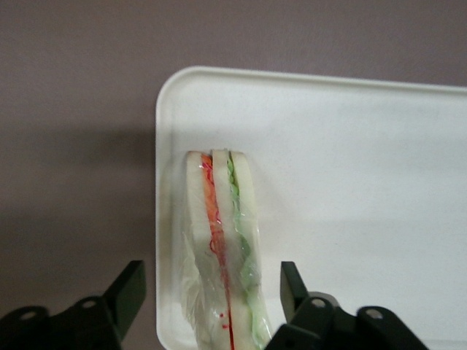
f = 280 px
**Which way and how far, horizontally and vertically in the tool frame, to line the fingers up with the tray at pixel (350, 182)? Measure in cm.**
right 11.6, then up 3.4

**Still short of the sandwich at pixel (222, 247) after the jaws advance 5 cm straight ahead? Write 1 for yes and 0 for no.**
0

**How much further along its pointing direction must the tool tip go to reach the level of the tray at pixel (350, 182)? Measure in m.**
0.095

